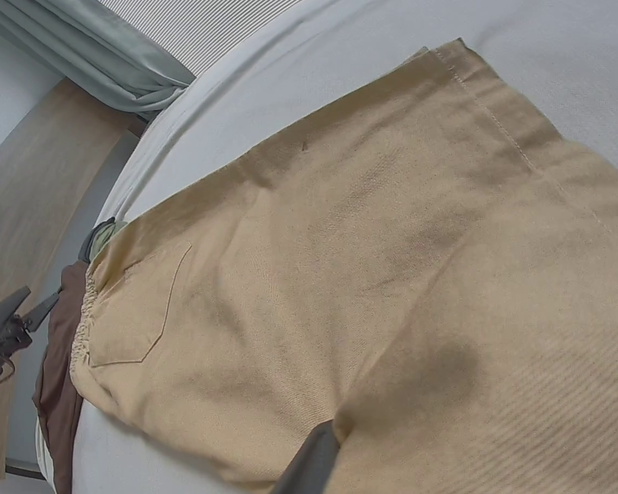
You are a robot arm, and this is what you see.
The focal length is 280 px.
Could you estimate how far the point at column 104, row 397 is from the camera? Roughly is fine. 22 cm
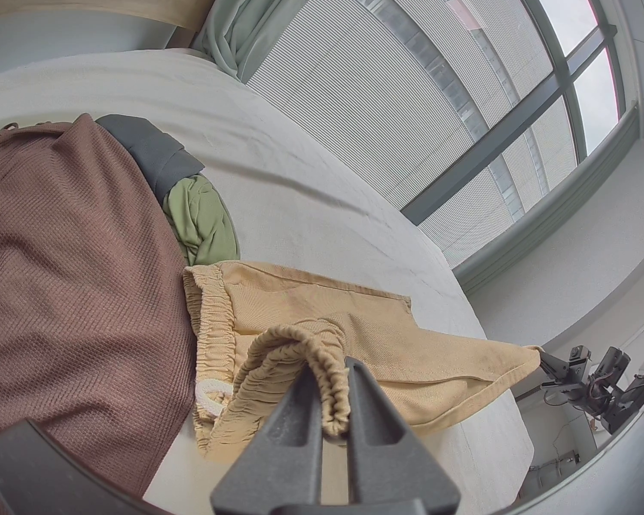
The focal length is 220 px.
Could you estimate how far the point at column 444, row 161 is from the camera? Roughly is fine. 125 cm
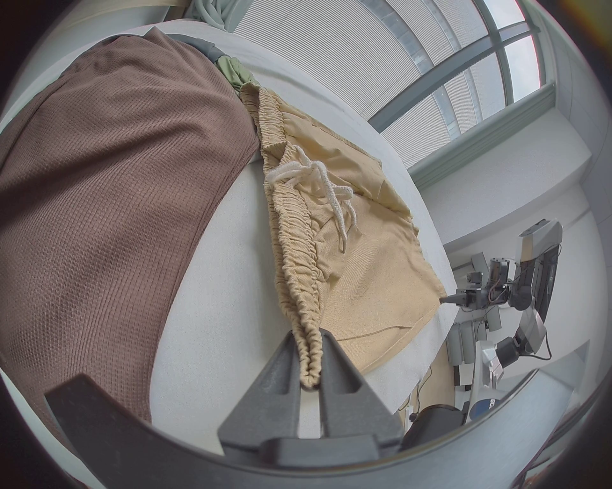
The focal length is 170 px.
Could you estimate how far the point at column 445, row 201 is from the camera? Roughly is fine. 154 cm
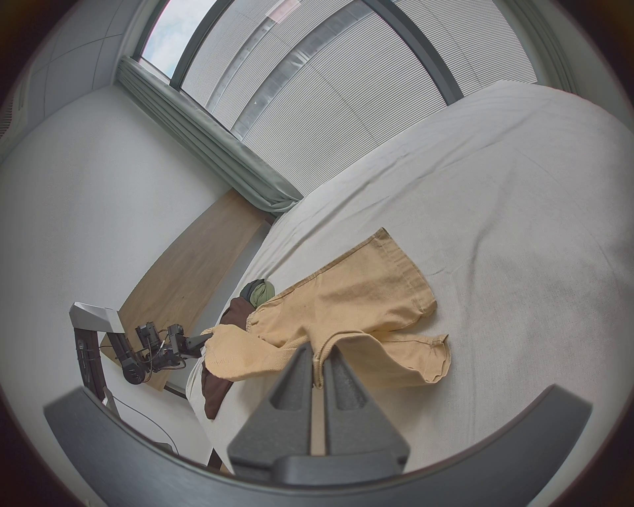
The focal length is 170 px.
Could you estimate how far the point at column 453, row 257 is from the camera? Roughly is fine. 22 cm
